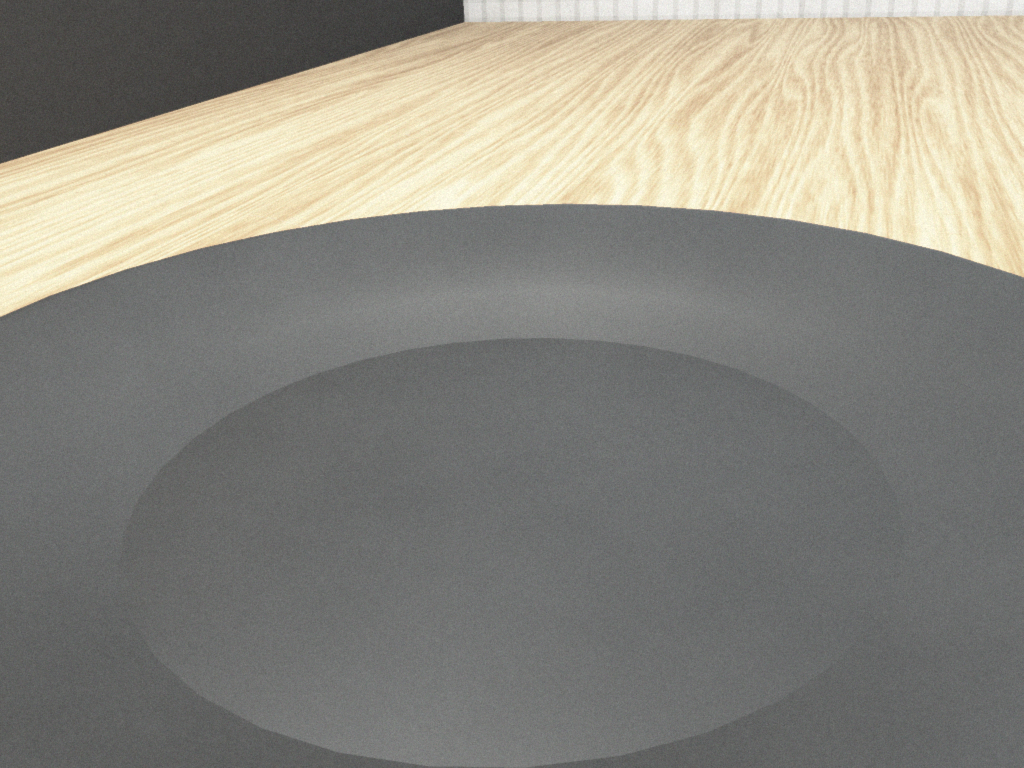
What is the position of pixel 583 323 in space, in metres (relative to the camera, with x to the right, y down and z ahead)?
(0.018, -0.016, 0.256)

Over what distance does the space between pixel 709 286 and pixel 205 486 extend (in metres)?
0.136

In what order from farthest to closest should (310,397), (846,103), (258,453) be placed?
(846,103), (310,397), (258,453)

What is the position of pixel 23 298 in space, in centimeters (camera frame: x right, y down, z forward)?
(-15.2, -2.7, 31.1)

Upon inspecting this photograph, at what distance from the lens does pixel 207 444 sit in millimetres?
209

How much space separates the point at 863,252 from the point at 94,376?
0.603 feet

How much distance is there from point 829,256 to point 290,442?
0.140 metres

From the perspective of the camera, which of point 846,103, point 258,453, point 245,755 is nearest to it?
point 245,755

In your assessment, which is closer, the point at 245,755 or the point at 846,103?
the point at 245,755

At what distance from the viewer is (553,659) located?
0.474 ft

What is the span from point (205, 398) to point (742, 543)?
0.124 meters

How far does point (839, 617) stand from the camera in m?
0.150

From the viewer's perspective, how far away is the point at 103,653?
14.7 centimetres

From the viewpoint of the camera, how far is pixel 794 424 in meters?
0.206

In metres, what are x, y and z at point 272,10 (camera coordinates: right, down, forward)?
(-0.172, -0.268, 0.714)

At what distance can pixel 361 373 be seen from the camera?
239 mm

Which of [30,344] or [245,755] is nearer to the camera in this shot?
[245,755]

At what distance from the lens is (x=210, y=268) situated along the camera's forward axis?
26.0 cm

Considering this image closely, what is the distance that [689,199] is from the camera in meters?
0.383

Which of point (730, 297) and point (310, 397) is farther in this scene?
point (730, 297)

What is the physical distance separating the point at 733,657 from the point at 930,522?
5.0 centimetres

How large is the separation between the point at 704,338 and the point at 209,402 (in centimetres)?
11.8

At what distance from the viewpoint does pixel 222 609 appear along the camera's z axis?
0.519 feet
